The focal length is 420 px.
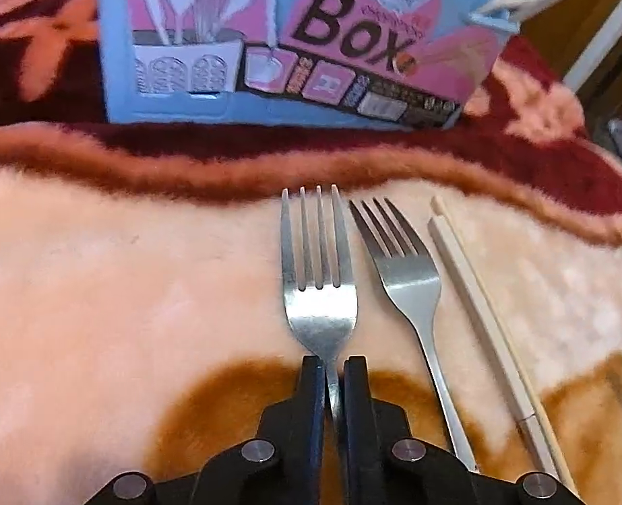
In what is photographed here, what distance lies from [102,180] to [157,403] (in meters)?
0.084

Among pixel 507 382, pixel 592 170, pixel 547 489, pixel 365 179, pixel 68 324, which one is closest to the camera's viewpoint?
pixel 547 489

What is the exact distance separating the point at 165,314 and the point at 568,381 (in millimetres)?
159

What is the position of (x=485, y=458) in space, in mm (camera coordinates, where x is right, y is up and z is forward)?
(59, -71, 121)

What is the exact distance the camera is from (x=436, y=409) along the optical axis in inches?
5.03

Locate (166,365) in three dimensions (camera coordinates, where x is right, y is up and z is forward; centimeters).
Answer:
(-4.3, -3.3, 11.5)

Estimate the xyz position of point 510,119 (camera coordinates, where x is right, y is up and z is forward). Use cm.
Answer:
(14.7, 10.0, 27.4)

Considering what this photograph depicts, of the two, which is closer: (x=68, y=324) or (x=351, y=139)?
(x=68, y=324)

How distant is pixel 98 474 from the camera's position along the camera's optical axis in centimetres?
9.3

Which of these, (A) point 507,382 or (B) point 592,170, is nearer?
(A) point 507,382

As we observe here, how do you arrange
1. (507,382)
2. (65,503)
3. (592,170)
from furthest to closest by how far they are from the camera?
(592,170), (507,382), (65,503)

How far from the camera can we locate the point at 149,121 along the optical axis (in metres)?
0.164

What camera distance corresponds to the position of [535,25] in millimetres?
1124

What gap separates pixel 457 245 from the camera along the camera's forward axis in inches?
6.42

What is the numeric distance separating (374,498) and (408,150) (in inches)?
6.34

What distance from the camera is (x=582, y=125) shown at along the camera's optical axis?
0.299 m

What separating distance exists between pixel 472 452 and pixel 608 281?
0.137 metres

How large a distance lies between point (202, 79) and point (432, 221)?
0.111 meters

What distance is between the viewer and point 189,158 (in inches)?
6.16

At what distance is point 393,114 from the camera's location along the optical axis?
0.194 m

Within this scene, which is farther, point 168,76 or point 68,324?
point 168,76

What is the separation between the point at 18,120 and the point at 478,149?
0.236m

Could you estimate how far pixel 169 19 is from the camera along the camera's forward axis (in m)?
0.127
